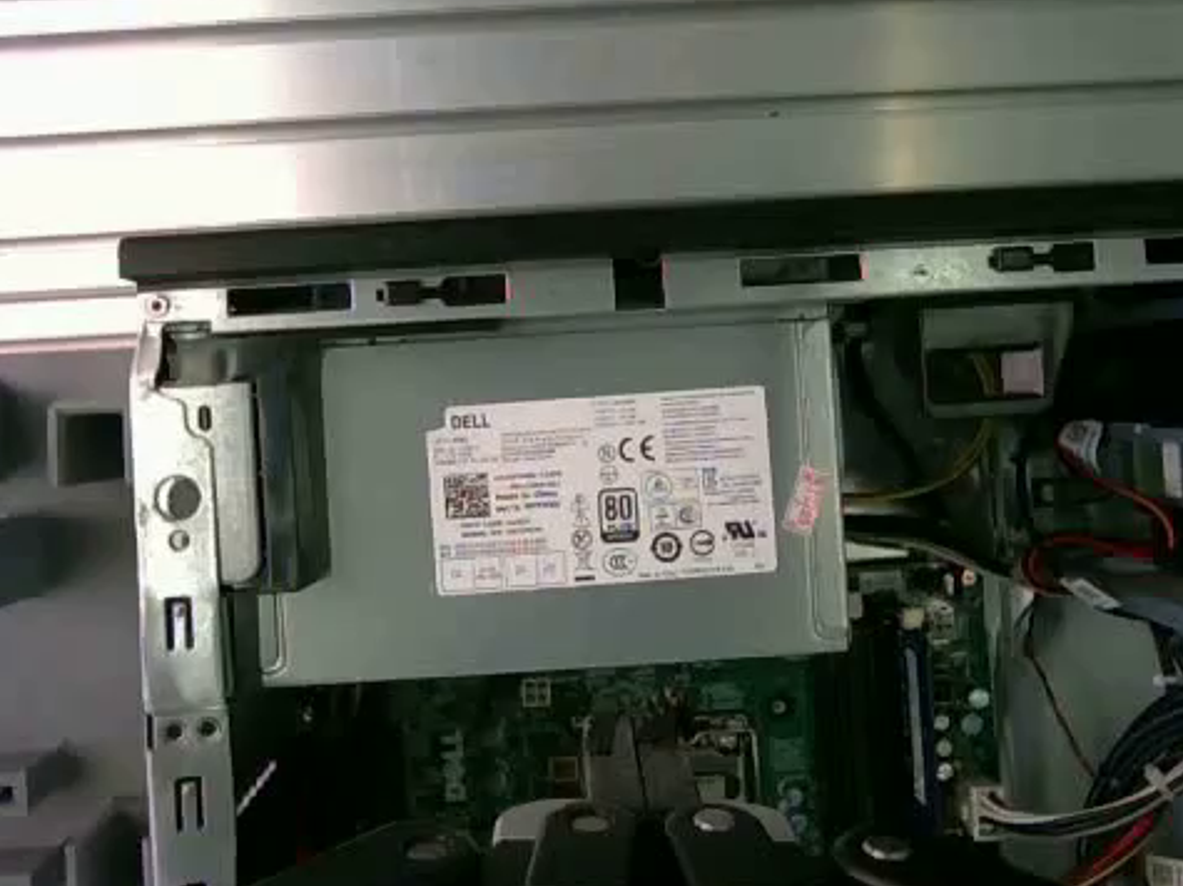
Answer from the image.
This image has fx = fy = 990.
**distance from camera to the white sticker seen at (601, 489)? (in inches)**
about 8.8 in

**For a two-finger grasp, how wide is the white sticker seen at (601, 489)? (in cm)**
about 4.2 cm

